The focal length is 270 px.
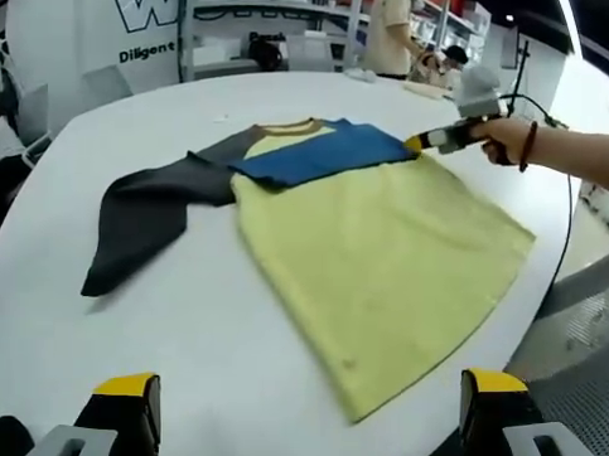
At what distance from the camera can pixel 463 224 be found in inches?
11.56

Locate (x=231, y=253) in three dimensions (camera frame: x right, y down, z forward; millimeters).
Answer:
(-64, 22, 228)

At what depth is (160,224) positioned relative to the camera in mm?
246

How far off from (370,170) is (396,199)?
7.0 cm

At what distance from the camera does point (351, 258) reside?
0.233 meters

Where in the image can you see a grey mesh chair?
[603, 372]

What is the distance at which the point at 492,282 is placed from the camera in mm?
225

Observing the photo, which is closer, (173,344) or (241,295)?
(173,344)

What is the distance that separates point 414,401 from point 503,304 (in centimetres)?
14.8

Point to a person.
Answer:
(388, 24)

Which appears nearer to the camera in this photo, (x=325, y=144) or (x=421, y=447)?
(x=421, y=447)

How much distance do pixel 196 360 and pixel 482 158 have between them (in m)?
0.666

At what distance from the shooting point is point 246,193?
11.54 inches

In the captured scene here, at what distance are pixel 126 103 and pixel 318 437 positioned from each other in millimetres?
996

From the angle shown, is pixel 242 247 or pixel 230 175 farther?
pixel 230 175

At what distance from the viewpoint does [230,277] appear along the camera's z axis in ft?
0.684

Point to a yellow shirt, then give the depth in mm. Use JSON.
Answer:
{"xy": [381, 257], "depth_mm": 238}

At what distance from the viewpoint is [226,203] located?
0.282 metres

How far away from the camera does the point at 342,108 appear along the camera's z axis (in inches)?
24.20

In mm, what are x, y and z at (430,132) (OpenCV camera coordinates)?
(190, -150, 359)

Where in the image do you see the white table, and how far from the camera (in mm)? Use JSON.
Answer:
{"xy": [212, 372], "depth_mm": 148}
